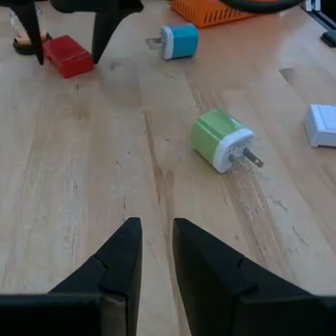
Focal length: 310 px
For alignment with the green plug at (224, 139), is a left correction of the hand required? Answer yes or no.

No.

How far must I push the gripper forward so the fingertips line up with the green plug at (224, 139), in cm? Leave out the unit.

9.9

